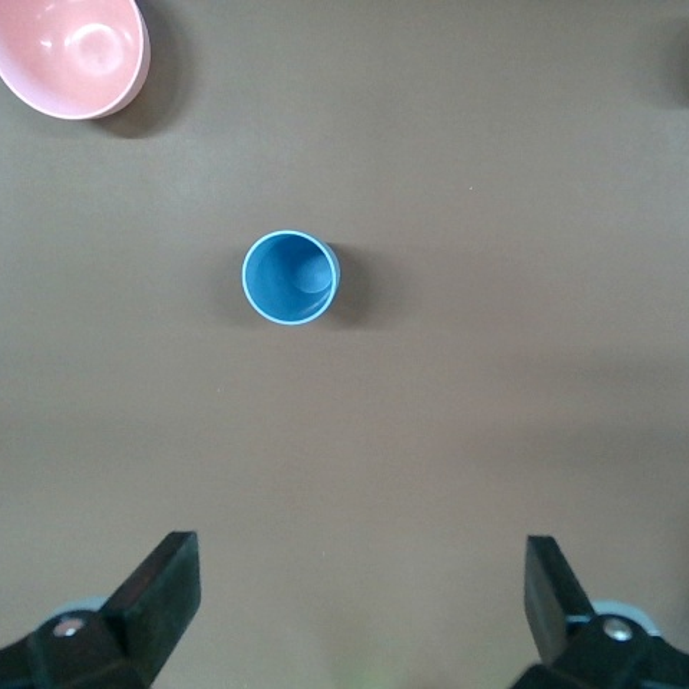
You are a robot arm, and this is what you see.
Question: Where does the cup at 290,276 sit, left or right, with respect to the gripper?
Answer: left

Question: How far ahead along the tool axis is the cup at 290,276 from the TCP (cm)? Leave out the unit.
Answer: 41.7

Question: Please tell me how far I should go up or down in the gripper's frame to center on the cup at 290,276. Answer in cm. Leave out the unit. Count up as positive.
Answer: 8.4

